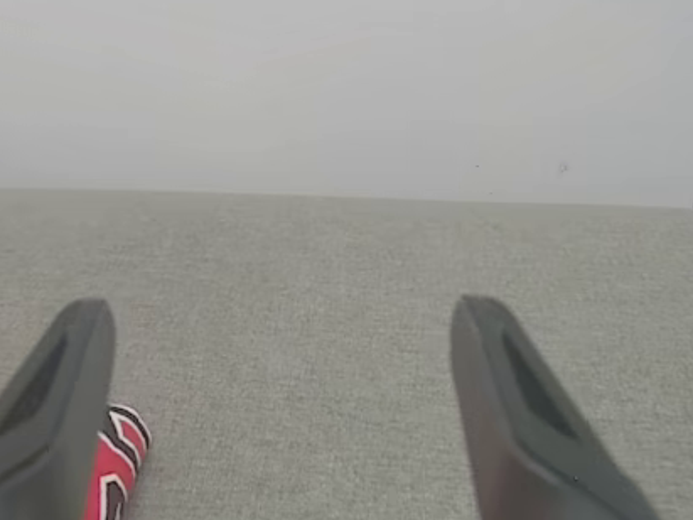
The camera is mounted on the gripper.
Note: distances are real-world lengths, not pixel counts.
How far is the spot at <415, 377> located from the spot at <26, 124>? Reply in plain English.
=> The distance separating the spot at <415, 377> and the spot at <26, 124> is roughly 17.4 inches.
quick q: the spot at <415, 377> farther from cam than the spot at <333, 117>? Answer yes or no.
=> No
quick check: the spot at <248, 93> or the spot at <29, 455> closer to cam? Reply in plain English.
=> Between the spot at <248, 93> and the spot at <29, 455>, the one more in the foreground is the spot at <29, 455>.
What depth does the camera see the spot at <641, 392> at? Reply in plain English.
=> Looking through the camera, the spot at <641, 392> is about 13.2 inches away.
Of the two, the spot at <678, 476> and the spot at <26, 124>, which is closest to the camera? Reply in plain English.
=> Of the spot at <678, 476> and the spot at <26, 124>, the one in front from the camera's view is the spot at <678, 476>.
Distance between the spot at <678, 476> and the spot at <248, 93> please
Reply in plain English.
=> The distance from the spot at <678, 476> to the spot at <248, 93> is 16.7 inches.
